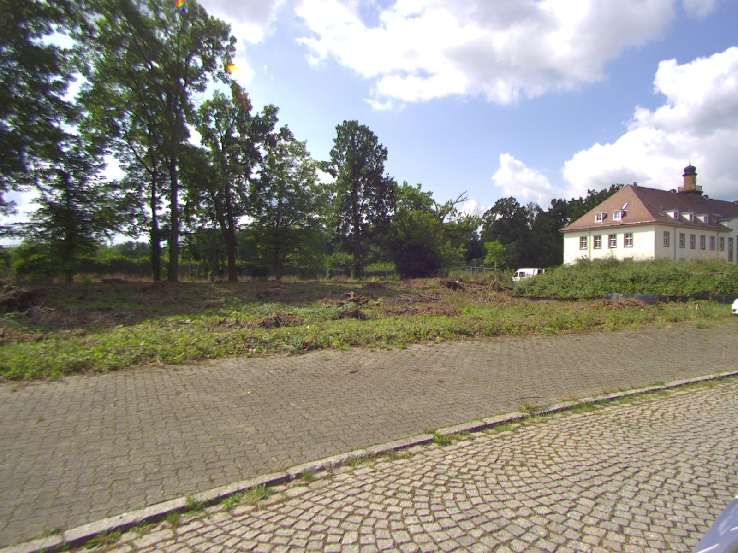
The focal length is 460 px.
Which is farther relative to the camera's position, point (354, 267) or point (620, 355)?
point (354, 267)

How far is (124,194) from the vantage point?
133 ft

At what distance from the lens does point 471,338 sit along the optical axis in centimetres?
1071

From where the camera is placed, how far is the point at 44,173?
3086 cm

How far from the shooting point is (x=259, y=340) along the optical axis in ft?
29.6

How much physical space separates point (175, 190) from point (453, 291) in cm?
2595

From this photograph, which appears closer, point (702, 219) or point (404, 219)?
point (404, 219)

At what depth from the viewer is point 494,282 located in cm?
4182

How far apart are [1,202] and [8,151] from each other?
5.05m

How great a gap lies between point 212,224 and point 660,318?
137 ft

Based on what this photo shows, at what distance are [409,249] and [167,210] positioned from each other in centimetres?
3294

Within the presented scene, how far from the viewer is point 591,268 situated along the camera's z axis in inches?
1421

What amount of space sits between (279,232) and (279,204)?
10.9 ft

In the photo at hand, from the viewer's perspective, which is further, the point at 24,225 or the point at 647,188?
the point at 647,188

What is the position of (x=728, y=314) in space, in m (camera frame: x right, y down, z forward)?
(13.55, 1.37, 16.87)

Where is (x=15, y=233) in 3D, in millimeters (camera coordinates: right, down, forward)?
(-24432, -2853, 32368)

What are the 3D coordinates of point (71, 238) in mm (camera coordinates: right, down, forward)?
(-21829, -2720, 34240)

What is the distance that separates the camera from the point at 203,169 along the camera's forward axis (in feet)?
152

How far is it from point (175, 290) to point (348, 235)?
125 ft

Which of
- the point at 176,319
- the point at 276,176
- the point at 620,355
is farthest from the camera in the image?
the point at 276,176

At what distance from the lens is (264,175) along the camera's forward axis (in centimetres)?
5511

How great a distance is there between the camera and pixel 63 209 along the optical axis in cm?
3357

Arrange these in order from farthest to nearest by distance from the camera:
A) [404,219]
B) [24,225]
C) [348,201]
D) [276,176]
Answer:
[404,219], [348,201], [276,176], [24,225]
